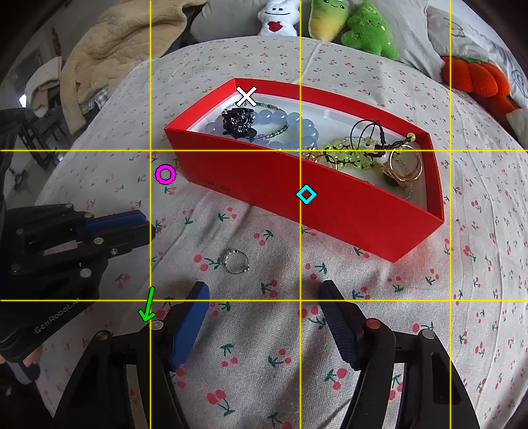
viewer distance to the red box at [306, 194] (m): 0.109
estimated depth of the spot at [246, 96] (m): 0.152
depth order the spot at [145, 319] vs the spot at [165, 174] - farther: spot at [165, 174]
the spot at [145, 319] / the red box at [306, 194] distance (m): 0.126
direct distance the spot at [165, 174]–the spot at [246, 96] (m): 0.100
